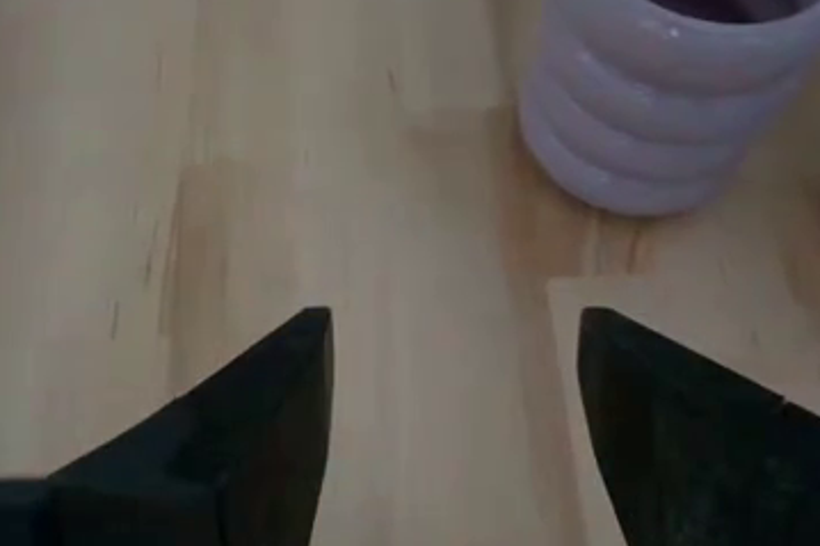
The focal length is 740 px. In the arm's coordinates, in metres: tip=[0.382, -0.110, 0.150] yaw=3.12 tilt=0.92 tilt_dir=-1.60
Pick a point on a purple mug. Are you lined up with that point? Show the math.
Purple mug: pixel (695, 30)
Spot straight below the gripper: (430, 534)
Gap right in the image ≈ 0.071 m
Gap up in the image ≈ 0.110 m
Image right, in the arm's axes = (cos(yaw), sin(yaw)) = (cos(3.12), sin(3.12)) = (-1.000, 0.022)
Image up, in the arm's axes = (-sin(yaw), cos(yaw)) = (-0.022, -1.000)
Move = gap right × image right + gap up × image up = 0.071 × (-1.000, 0.022) + 0.110 × (-0.022, -1.000) = (-0.073, -0.108) m
Target = tip + move = (0.382, -0.110) + (-0.073, -0.108) = (0.309, -0.218) m
Distance to move = √((-0.073)² + (-0.108)²) = 0.130 m
Lined up (within 0.02 m)? 0.130 ≥ 0.02, so no
